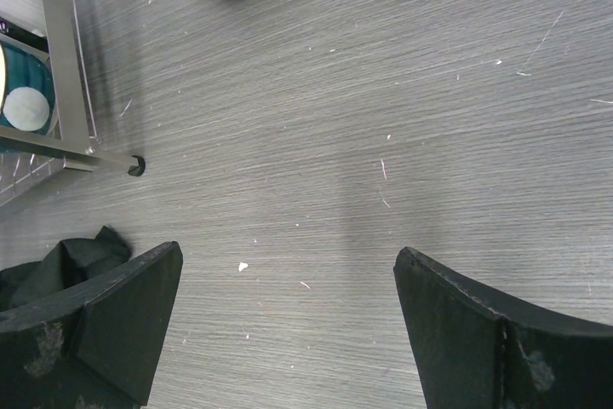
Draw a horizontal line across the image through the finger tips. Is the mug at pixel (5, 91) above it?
Yep.

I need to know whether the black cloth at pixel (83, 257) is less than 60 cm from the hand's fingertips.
Yep.

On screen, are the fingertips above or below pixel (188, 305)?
In the shot, the fingertips are above pixel (188, 305).

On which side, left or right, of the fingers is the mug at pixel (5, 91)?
Left, as far as I can tell.

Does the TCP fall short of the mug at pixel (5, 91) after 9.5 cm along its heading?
Yep.

